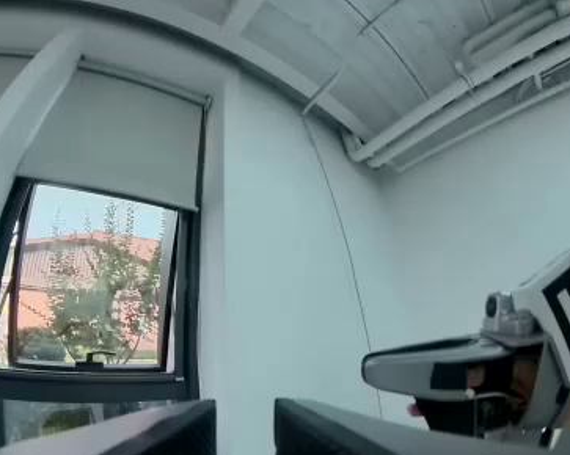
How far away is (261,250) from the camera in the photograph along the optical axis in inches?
33.12

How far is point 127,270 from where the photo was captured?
0.859 metres

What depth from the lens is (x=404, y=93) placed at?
1.774 metres

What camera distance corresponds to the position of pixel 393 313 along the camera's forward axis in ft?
4.498

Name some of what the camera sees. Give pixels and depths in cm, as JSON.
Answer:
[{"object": "covering", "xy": [118, 140], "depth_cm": 86.7}]

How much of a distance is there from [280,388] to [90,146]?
3.809 feet

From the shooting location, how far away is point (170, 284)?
3.086 ft

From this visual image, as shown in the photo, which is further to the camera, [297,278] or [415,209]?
[415,209]

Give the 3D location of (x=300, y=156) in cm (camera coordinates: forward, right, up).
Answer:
(134.9, 9.0, 39.7)

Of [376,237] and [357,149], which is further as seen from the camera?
[357,149]

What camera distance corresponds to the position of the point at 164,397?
608 millimetres

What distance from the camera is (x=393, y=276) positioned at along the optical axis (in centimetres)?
156.3

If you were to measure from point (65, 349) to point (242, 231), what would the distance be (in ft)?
2.806

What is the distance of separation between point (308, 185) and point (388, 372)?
1.153 metres

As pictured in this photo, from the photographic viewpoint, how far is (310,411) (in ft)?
0.259

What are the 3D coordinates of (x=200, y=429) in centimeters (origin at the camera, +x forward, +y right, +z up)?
(6.9, -3.2, -8.1)

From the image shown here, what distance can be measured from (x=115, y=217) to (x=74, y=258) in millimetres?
248

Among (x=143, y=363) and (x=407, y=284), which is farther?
(x=407, y=284)
